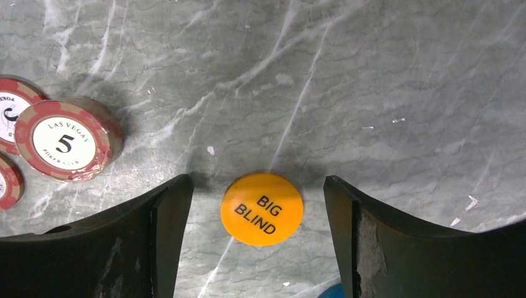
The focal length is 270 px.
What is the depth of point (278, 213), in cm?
15.9
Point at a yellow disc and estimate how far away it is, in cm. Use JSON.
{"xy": [262, 205], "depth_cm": 15.7}
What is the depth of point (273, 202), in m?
0.157
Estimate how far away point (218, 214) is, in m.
0.162
